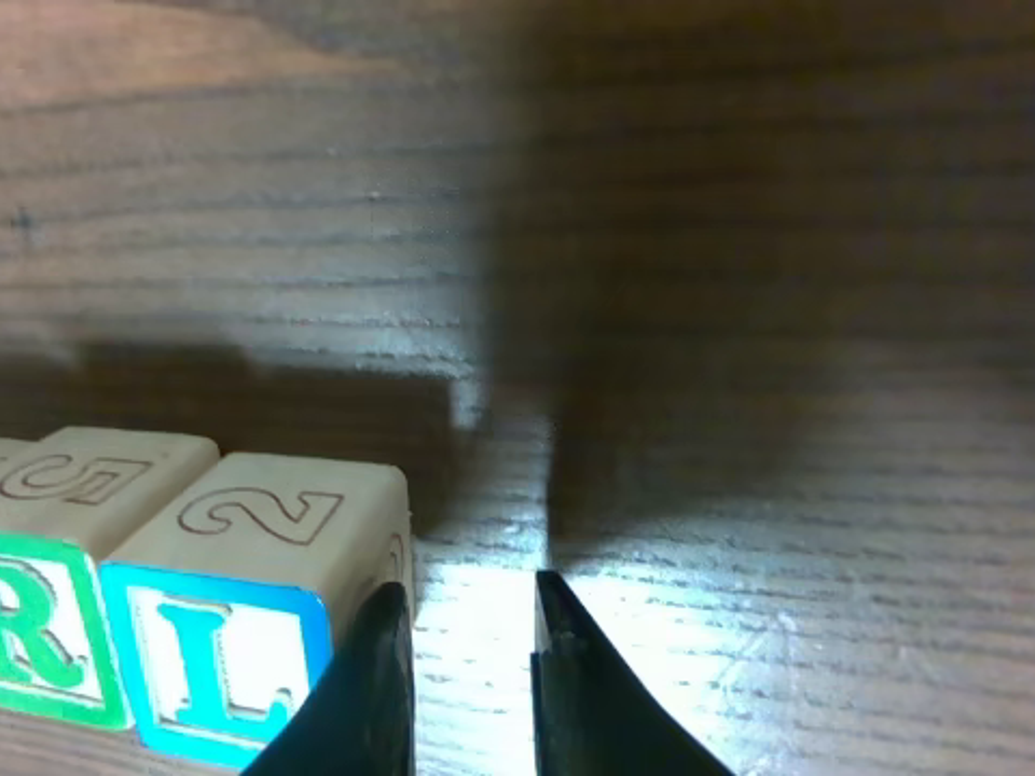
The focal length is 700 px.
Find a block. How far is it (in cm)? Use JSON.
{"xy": [240, 580], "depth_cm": 7.8}
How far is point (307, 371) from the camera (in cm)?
10.1
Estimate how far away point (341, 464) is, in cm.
10.4
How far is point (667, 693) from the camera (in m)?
0.10
